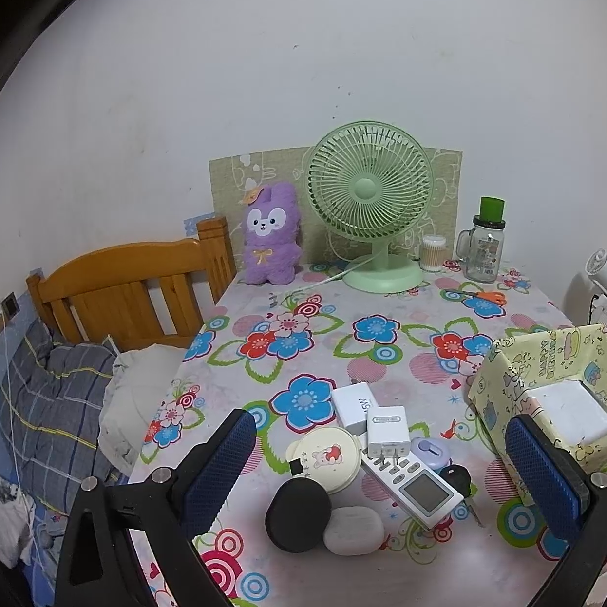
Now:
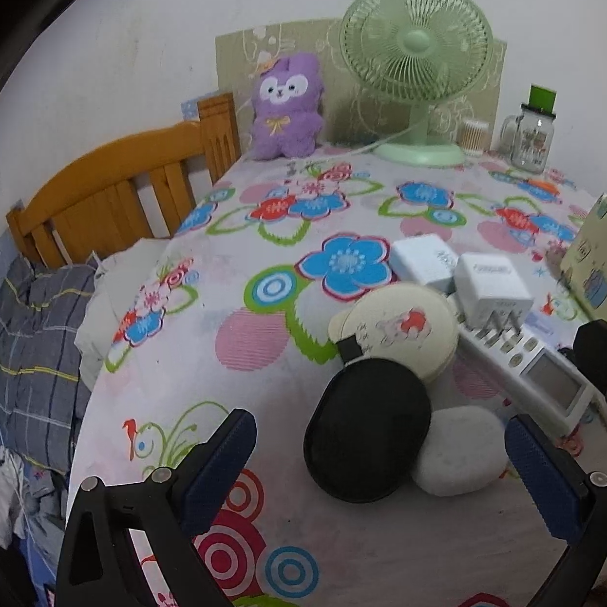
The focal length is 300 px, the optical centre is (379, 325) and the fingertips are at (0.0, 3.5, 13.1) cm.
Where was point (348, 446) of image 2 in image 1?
[286, 523]
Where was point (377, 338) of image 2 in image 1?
[312, 462]
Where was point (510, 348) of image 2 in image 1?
[397, 470]
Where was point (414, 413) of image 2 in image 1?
[321, 510]
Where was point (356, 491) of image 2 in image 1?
[291, 546]
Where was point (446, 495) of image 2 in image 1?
[343, 555]
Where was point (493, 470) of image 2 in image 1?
[372, 545]
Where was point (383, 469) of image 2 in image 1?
[304, 536]
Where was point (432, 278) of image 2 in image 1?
[352, 422]
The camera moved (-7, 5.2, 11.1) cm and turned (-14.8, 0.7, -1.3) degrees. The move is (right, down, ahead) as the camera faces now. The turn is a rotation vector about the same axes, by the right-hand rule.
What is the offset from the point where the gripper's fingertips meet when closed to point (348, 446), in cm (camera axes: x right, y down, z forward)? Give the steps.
Same point in image 1: (286, 523)
Lens distortion: too large to triangulate
Depth by eye: about 12.8 cm
Right of the camera: about -1.4 cm
Down from the camera: about 5.5 cm
From the fingertips = (right, down, depth) - fingertips = (-1.4, 5.5, 12.8) - (0.0, 3.5, 13.1) = (-1.4, 2.0, -0.3) cm
Between the fingers? no
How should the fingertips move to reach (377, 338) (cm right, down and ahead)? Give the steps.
Same point in image 1: (312, 462)
Lens distortion: too large to triangulate
Depth by eye: about 18.0 cm
Right of the camera = (x - centre x) * depth / focal length = (377 - 379) * 18.0 / 300 = -0.1 cm
Down from the camera = (y - centre y) * depth / focal length = (338 - 325) * 18.0 / 300 = 0.8 cm
From the fingertips = (right, down, depth) - fingertips = (-0.1, 0.8, 18.0) - (0.0, 3.5, 13.1) = (-0.1, -2.7, 4.9) cm
Between the fingers? no
